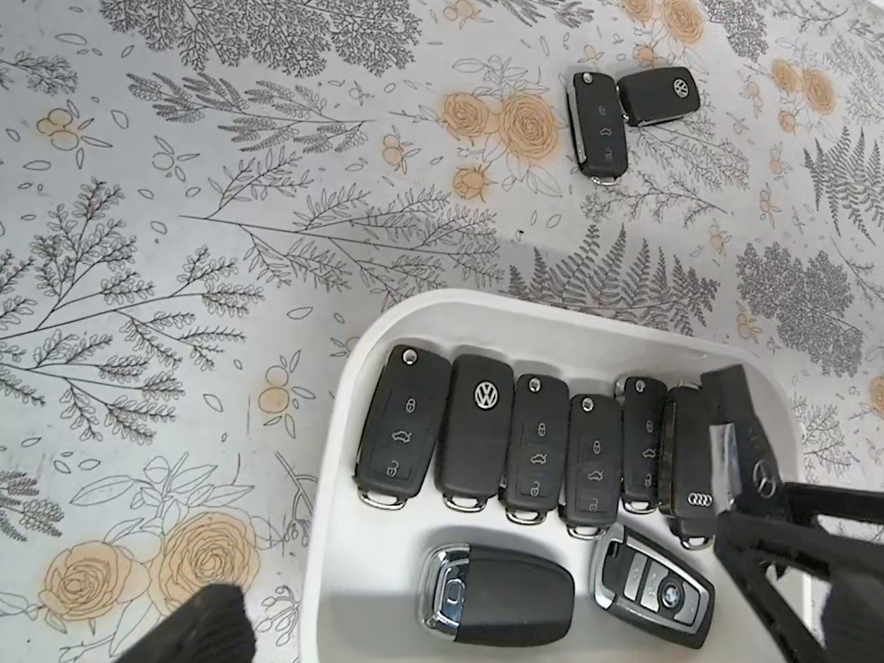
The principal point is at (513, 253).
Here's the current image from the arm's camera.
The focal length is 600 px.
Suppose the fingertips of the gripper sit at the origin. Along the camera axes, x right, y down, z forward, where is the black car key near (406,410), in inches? (-2.2, 0.5, 7.3)
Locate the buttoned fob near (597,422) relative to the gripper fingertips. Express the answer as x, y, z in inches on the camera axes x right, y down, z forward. (1.5, 1.2, 9.1)
